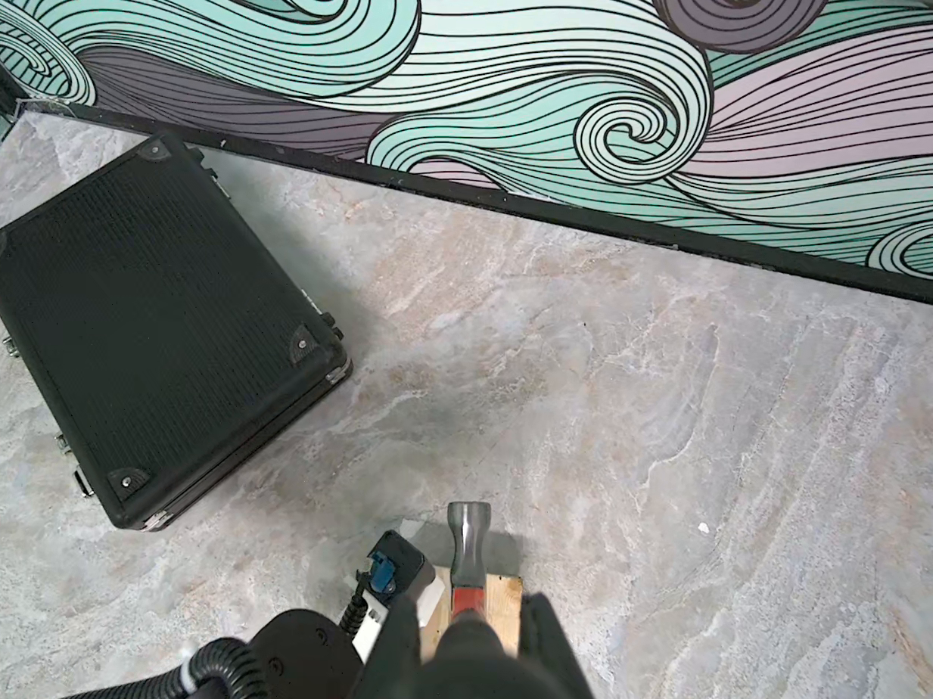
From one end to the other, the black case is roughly 11.8 inches.
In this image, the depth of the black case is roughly 16.8 inches.
